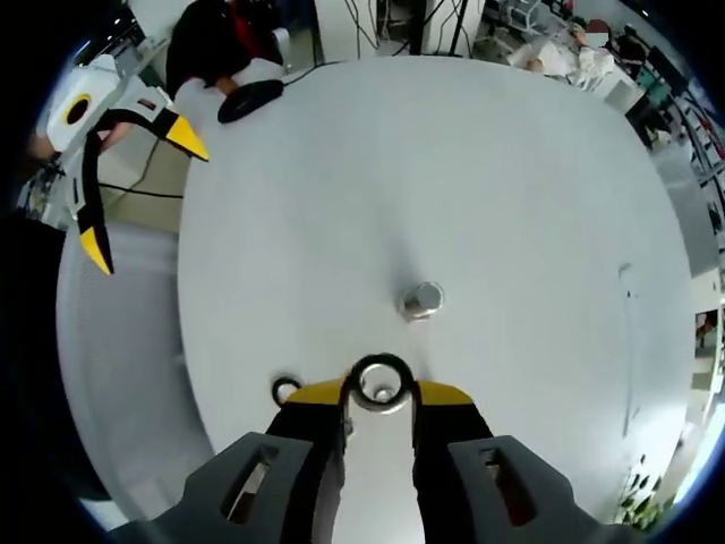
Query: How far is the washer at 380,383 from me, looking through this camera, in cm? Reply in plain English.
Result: The z-distance from the camera to the washer at 380,383 is 19.4 centimeters.
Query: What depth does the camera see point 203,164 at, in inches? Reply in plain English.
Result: The distance between the lens and point 203,164 is 9.8 inches.
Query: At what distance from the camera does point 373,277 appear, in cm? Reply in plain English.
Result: Looking through the camera, point 373,277 is about 21.2 centimeters away.
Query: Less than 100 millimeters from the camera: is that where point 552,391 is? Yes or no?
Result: no
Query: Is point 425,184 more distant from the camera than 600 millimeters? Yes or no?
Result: no
